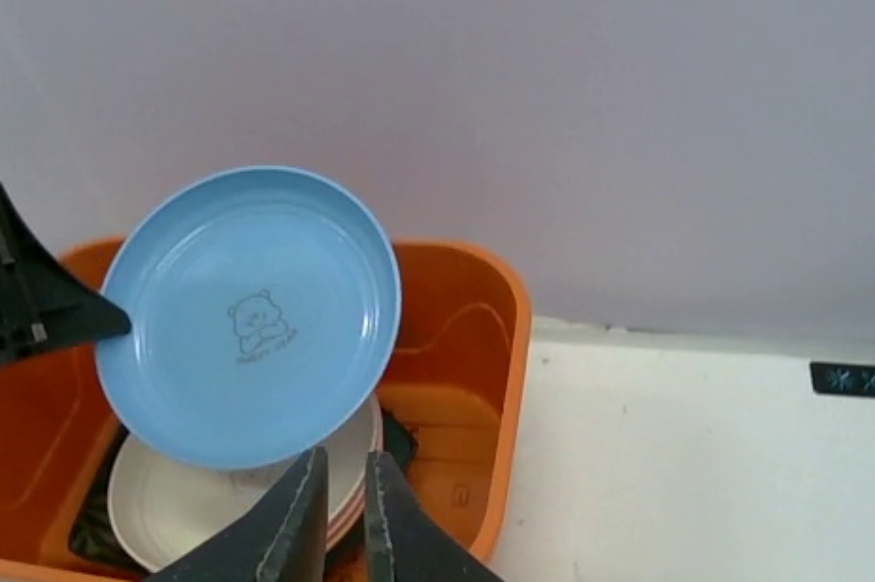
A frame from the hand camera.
Operator: The blue plate seen at (255, 283) - right of the hand or not?
(A) No (B) Yes
Robot: A
Operator: what's the forward distance to the blue plate seen at (255, 283) from the fingertips along the gripper's pointing direction
(A) 1.9 inches (B) 6.0 inches (C) 10.8 inches (D) 3.4 inches
Robot: C
